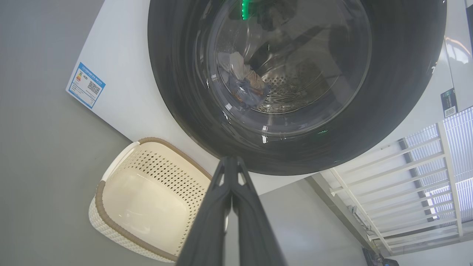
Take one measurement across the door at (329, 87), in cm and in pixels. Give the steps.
Actual span ~ 46.8 cm
Edge pixels: (158, 87), (425, 87)
Span in the image = 425 - 158 = 267 px
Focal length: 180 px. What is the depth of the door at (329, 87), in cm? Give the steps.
Depth = focal length * actual span / span in the image = 180 * 46.8 / 267 = 31.6 cm
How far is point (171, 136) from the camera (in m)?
0.484
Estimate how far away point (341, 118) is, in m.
0.355
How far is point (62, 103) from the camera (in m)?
0.449
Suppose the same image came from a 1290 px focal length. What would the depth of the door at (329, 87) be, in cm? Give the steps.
Depth = focal length * actual span / span in the image = 1290 * 46.8 / 267 = 226.1 cm
